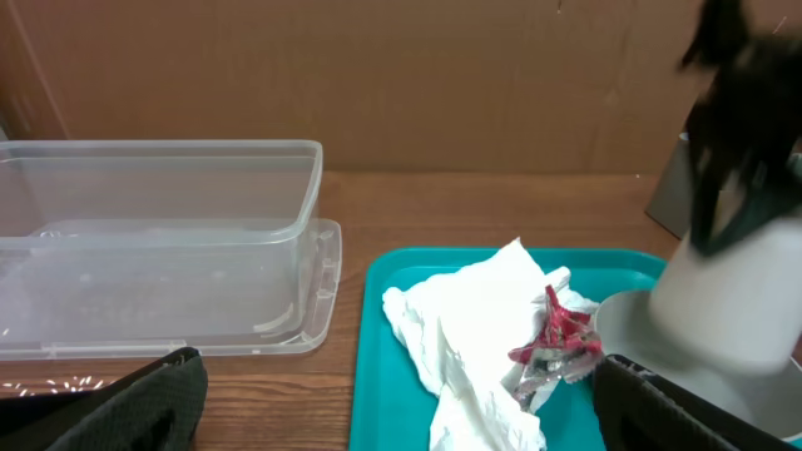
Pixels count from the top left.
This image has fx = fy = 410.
Input: Is the white napkin at (466, 315) found on the right side of the jaws from the camera's view? Return a boolean.
Output: True
Input: Moving forward 13 cm along where it's aimed, does the hand stay short of the white napkin at (466, 315)? Return a boolean.
Output: True
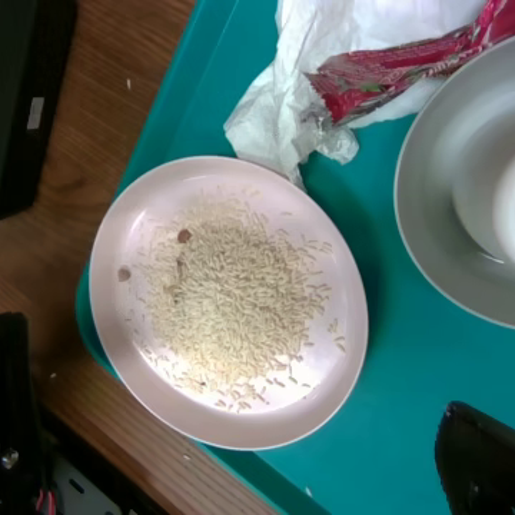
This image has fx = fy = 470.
Input: Is the plate at (193, 180) found on the right side of the jaws from the camera's view? Return a boolean.
Output: False
Input: Moving forward 50 cm along where it's aimed, does the hand stay short of the plate at (193, 180)? Return a boolean.
Output: False
